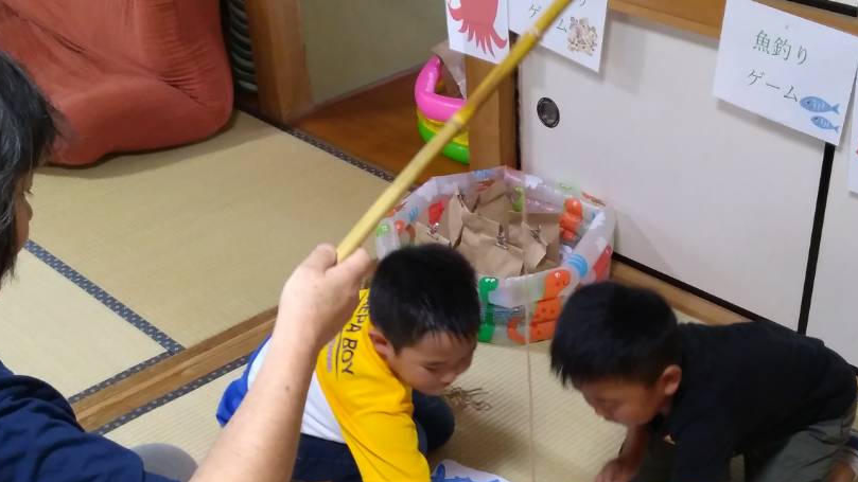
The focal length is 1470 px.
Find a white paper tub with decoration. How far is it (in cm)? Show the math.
Position in the image: (518, 288)
Opposite edges: (392, 211), (608, 273)
Size in the image = √((608 − 392)² + (273 − 211)²) = 225 px
Real size ≈ 41.9 cm
Depth = focal length × real size ÷ size in the image = 1470 × 41.9 ÷ 225 = 273.7 cm
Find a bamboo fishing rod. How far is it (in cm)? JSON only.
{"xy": [470, 104], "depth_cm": 167.6}
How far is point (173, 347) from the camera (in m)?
2.72
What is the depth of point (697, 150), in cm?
256.2
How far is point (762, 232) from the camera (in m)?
2.53
